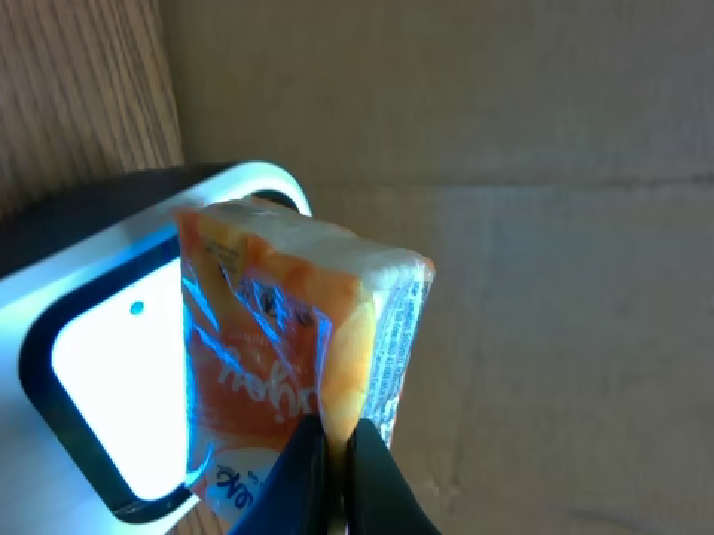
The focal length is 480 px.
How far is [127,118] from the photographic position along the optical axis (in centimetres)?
19.4

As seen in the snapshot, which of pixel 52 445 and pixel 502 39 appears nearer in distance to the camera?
pixel 52 445

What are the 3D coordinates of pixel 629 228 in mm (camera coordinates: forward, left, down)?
(172, -96, -14)

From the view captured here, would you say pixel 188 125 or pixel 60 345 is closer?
pixel 60 345

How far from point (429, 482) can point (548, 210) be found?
14.2cm

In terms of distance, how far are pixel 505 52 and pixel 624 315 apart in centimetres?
10.6

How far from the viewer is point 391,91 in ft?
0.638

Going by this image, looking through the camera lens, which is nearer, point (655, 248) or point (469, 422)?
point (655, 248)

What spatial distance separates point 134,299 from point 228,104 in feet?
0.461

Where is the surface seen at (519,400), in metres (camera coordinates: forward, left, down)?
(0.206, -0.069, 0.056)

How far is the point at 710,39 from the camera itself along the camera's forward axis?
15.0cm

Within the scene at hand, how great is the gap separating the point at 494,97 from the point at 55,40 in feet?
0.522

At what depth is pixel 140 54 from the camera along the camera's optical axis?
20.0cm

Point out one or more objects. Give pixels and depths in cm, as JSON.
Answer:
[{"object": "barcode scanner", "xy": [95, 373], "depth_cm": 10.7}, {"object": "packet", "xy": [304, 342], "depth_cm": 8.8}]

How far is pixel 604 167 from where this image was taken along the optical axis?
17.1cm

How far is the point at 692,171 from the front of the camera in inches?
6.31

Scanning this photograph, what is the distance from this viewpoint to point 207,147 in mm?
231

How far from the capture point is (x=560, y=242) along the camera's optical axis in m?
0.183
